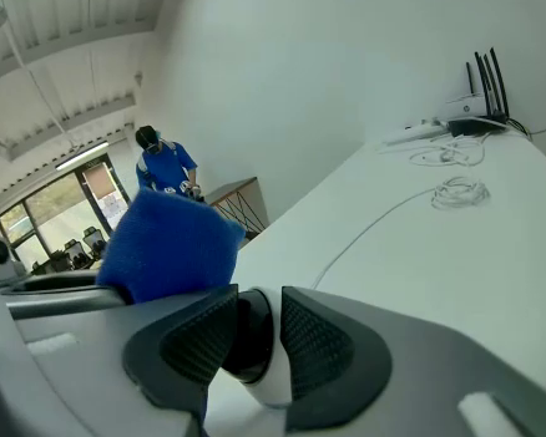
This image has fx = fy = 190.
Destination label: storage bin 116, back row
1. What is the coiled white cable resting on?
The coiled cable is resting on the long white surface.
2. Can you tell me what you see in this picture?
Past my black gripper fingers there is a soft blue item and a long white surface with a loose cable and a device with black antennas, while a person in a blue top stands in the background of a bright room.
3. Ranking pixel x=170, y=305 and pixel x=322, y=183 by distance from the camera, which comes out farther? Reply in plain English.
Pixel x=322, y=183 is the farther one.
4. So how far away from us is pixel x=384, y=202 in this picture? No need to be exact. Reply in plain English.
Close to 337 mm.
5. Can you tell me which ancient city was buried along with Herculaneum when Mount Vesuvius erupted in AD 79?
Pompeii was buried in that eruption.
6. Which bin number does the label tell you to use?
The label says to use bin 116.
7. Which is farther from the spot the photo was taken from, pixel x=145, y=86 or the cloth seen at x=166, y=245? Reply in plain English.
Pixel x=145, y=86 sits farther back.
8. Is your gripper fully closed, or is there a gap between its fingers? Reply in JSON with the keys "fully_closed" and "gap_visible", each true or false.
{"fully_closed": false, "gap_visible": true}
